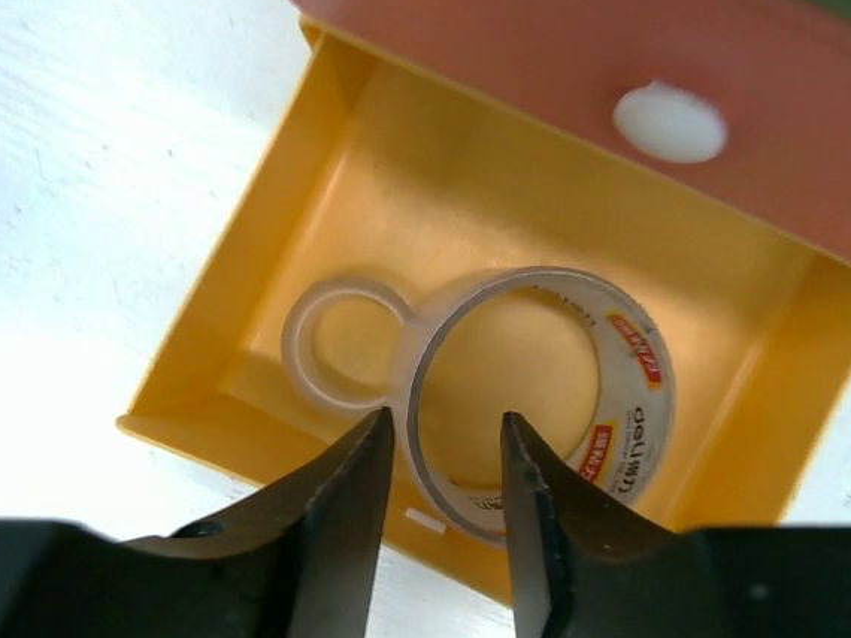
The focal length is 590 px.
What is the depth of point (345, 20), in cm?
13.5
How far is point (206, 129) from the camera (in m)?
0.222
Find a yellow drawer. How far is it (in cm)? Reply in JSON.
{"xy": [399, 180], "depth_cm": 22.2}
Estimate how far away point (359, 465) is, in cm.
10.9
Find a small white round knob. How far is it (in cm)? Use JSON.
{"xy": [668, 121], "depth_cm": 10.8}
